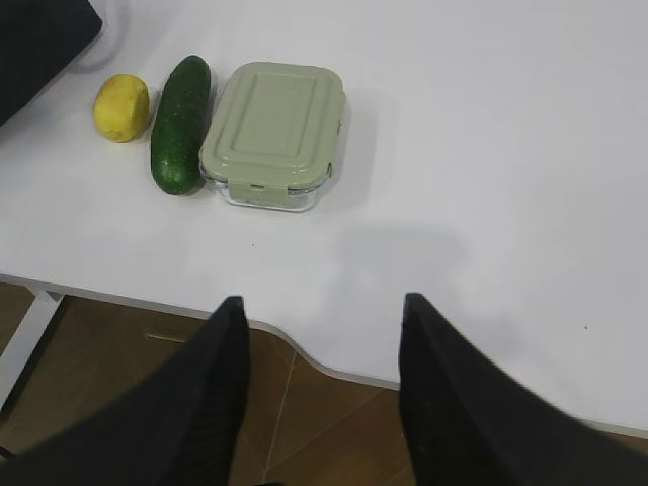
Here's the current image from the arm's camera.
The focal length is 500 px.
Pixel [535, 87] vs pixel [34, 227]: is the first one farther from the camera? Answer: Yes.
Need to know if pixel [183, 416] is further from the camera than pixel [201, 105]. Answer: No.
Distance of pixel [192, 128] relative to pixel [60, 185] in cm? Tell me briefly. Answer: About 12.8 cm apart.
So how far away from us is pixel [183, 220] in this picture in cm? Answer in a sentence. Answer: It's roughly 42.2 cm from the lens.
